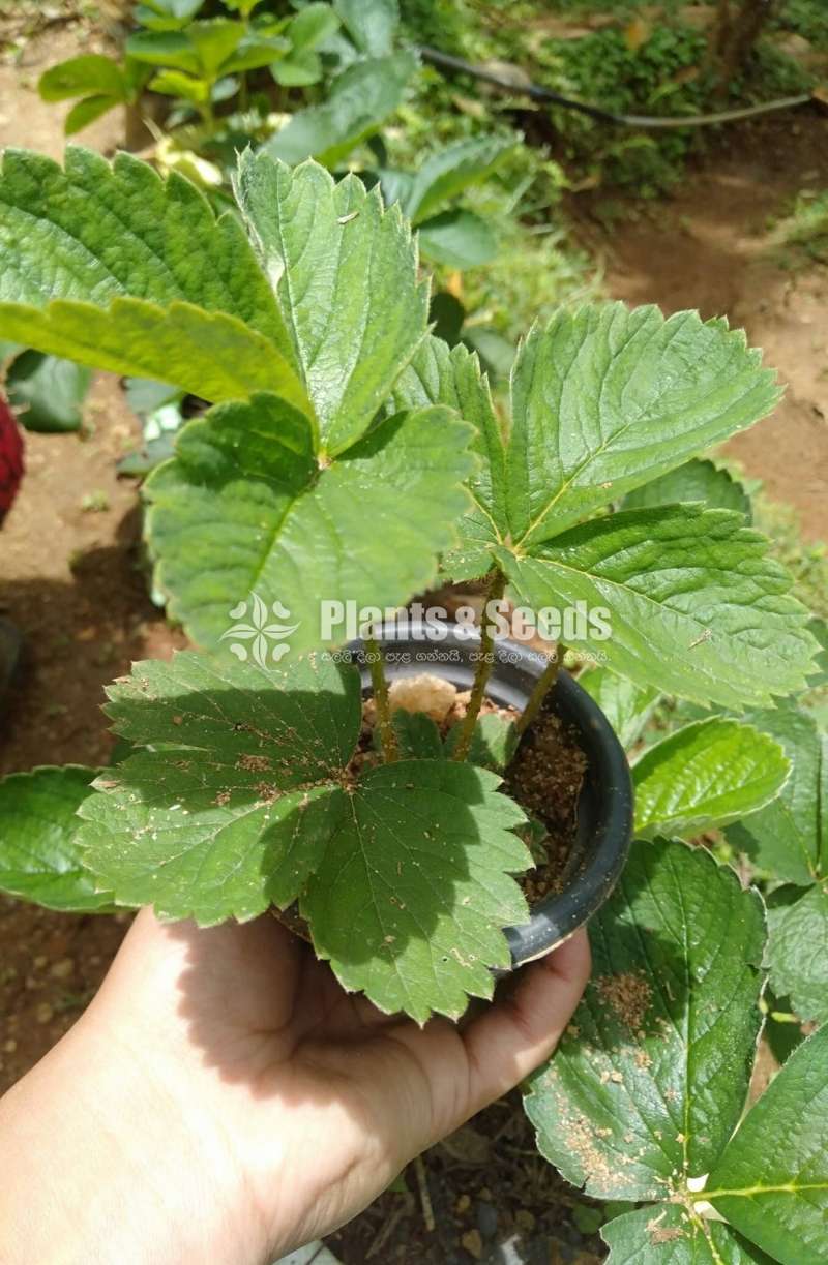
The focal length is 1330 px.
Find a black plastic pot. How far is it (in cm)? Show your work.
Pixel: (594, 743)
Opposite edges: (454, 626), (609, 892)
Size in pixels = √((609 − 454)² + (892 − 626)²) = 308 px
Real size ≈ 9.3 cm
Distance from the camera = focal length × real size / size in pixels = 1330 × 9.3 / 308 = 40.2 cm
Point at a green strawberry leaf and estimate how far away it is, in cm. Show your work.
Pixel: (306, 827)
Opposite edges: (109, 714), (523, 919)
Size in pixels = √((523 − 109)² + (919 − 714)²) = 462 px
Real size ≈ 11.9 cm
Distance from the camera = focal length × real size / size in pixels = 1330 × 11.9 / 462 = 34.3 cm
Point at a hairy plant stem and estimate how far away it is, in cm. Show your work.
Pixel: (482, 669)
Opposite edges: (463, 758), (500, 571)
Size in pixels = √((500 − 463)² + (758 − 571)²) = 191 px
Real size ≈ 5.1 cm
Distance from the camera = focal length × real size / size in pixels = 1330 × 5.1 / 191 = 35.5 cm
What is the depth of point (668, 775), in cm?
44.5
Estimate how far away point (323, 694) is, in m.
0.364
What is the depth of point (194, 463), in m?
0.271
